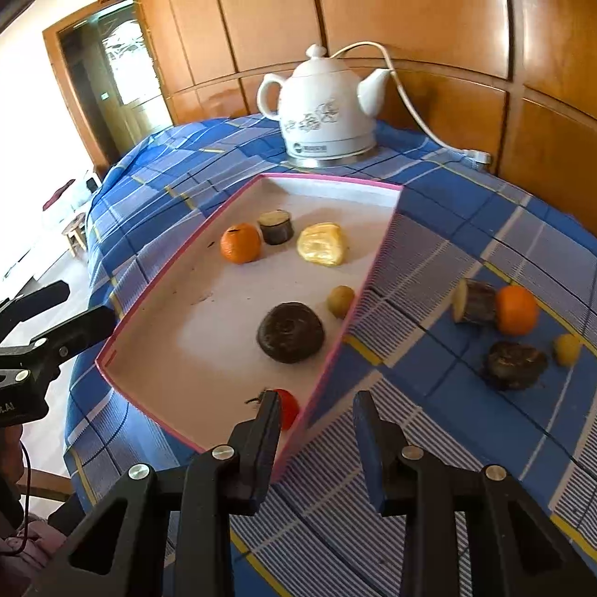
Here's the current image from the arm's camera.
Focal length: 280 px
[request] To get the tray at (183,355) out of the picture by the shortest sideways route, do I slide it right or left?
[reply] Left.
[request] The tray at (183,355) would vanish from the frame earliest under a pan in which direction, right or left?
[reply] Right.
